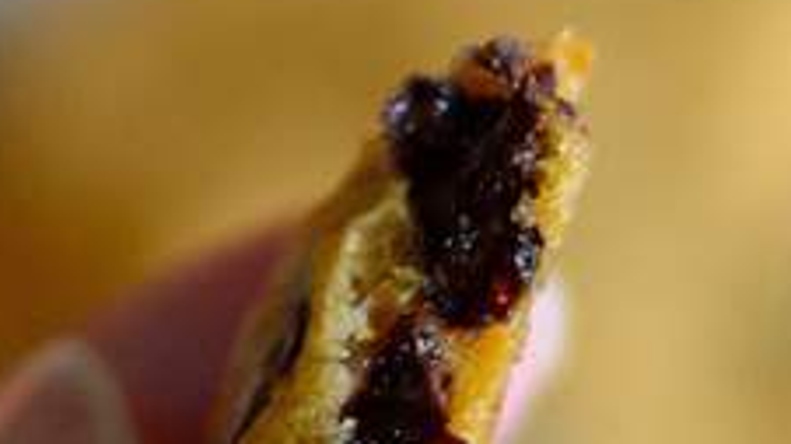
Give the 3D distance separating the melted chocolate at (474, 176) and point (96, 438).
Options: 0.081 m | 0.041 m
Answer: 0.041 m
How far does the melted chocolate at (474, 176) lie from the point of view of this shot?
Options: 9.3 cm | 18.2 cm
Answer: 18.2 cm
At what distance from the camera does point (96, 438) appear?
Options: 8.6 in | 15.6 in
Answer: 8.6 in
